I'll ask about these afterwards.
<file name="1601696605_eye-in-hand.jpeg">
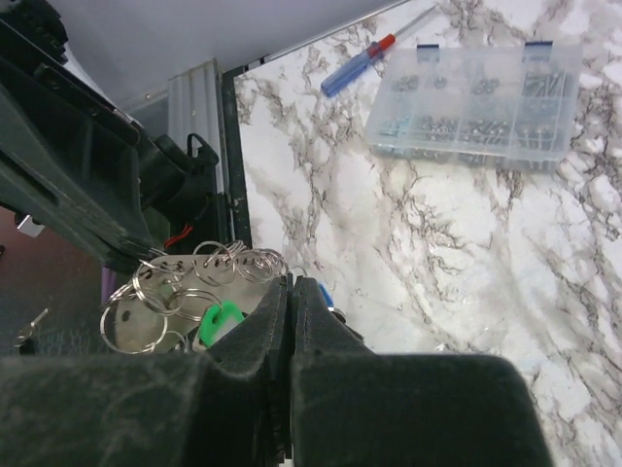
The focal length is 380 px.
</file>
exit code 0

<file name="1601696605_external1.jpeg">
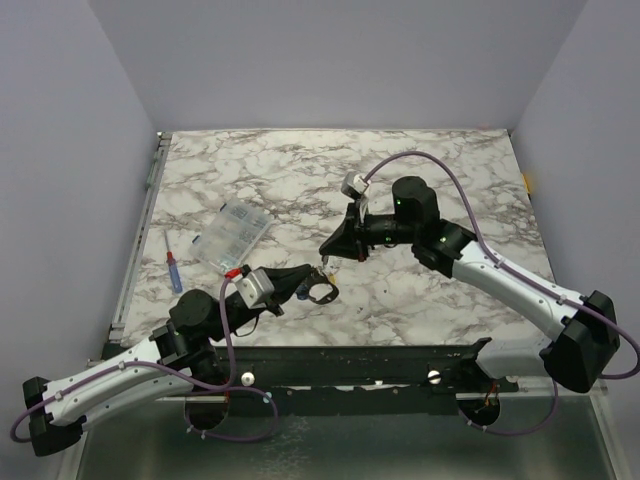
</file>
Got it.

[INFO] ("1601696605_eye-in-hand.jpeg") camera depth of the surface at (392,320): 0.375 metres
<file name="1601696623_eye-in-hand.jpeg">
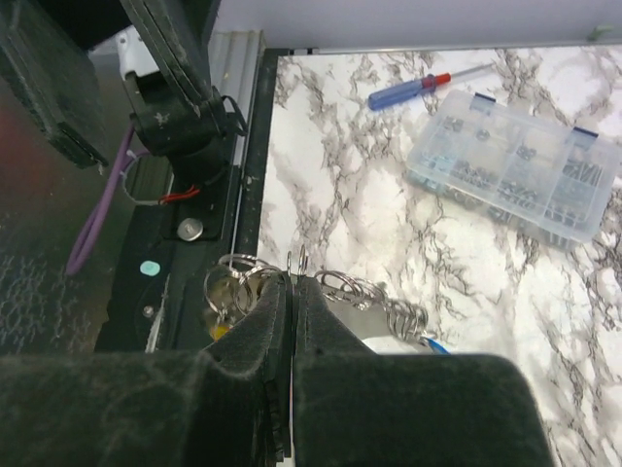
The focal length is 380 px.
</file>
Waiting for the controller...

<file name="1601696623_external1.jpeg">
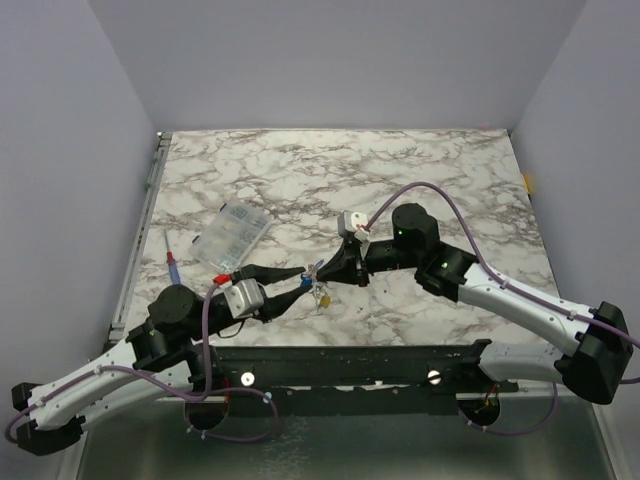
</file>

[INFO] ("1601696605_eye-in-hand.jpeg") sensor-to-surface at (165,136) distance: 0.412 metres
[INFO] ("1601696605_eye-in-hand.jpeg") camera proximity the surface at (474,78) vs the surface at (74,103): the surface at (74,103)
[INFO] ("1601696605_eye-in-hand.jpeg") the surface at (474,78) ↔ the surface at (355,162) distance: 0.171 metres
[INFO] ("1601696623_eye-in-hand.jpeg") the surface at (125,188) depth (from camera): 0.481 metres
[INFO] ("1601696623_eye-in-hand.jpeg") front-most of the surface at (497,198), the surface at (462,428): the surface at (462,428)
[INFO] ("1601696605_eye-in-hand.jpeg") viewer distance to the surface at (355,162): 0.468 metres
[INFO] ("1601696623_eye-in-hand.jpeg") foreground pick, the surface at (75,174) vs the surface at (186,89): the surface at (186,89)
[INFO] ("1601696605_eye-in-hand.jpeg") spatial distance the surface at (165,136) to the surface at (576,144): 0.432 metres
